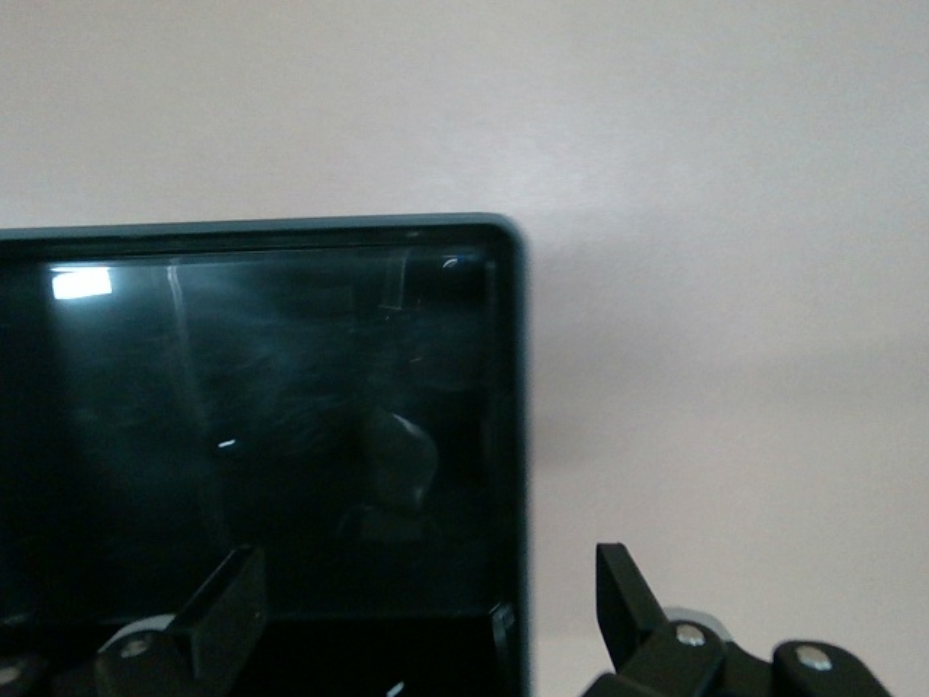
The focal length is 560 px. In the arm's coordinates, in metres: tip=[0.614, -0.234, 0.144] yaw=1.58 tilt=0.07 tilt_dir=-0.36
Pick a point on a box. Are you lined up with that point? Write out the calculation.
Box: at (292, 388)
Where the gripper would land: (452, 408)
Error right in the picture: about -0.090 m
Error up in the picture: about 0.012 m
Picture right, in the arm's axes = (cos(yaw), sin(yaw)) = (cos(1.58), sin(1.58)) = (-0.009, 1.000)
Picture up, in the arm's axes = (-sin(yaw), cos(yaw)) = (-1.000, -0.009)
Move = error right * picture right + error up * picture up = -0.090 * (-0.009, 1.000) + 0.012 * (-1.000, -0.009) = (-0.011, -0.090) m
New position = tip + move = (0.614, -0.234) + (-0.011, -0.090) = (0.603, -0.324) m
Length of the move = sqrt((-0.011)^2 + (-0.090)^2) = 0.091 m
Lined up (within 0.02 m)? 0.091 >= 0.02, so no
